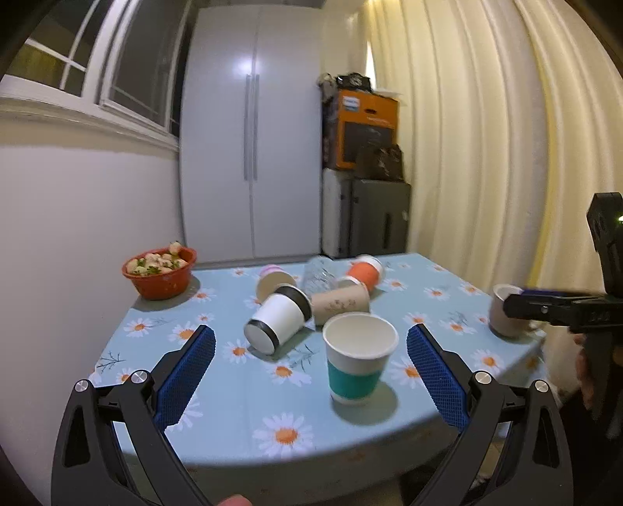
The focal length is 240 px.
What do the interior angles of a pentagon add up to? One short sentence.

They add up to 540 degrees.

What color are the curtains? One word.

Cream

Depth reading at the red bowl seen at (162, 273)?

15.7 inches

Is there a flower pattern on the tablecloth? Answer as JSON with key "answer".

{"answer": "yes"}

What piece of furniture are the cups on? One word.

Table

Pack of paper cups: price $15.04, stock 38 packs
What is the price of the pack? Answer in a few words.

$15.04 per pack

